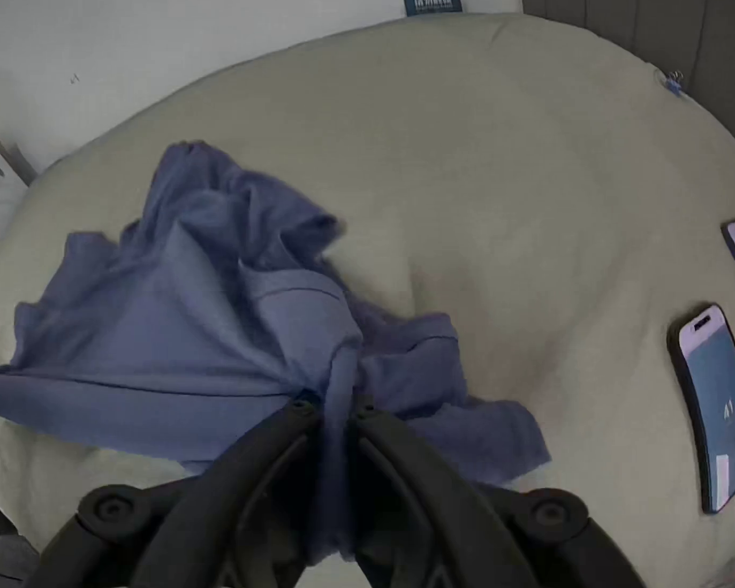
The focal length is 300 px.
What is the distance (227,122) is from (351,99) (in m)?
0.218

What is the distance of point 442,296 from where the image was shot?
0.190 metres

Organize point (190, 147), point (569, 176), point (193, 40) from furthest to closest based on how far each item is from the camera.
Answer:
point (193, 40) → point (190, 147) → point (569, 176)

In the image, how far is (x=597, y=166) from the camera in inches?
8.32

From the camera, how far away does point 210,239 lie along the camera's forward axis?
21.6 cm

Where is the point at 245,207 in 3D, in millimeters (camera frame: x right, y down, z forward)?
(-104, -73, 237)

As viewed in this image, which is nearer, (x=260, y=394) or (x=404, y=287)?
(x=260, y=394)

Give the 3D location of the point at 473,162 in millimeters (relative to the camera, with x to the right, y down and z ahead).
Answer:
(96, -113, 242)

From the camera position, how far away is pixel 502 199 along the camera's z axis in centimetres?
21.7

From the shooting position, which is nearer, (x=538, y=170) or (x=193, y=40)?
(x=538, y=170)

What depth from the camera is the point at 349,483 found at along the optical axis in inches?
3.43

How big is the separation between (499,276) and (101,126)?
1391 millimetres

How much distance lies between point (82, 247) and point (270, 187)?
28.8 cm

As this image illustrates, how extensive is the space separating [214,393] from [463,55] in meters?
0.555

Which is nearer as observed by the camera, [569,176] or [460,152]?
[569,176]

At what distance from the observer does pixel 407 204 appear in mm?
232

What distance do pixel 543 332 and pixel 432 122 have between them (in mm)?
239

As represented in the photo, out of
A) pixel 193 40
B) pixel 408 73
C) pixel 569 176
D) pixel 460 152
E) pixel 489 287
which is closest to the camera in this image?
pixel 489 287

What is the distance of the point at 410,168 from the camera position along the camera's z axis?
0.253 meters

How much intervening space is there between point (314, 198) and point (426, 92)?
218mm

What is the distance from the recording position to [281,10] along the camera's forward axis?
58.8 cm

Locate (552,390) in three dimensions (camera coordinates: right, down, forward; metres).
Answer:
(0.106, 0.057, 0.150)

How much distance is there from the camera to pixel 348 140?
29.5 centimetres
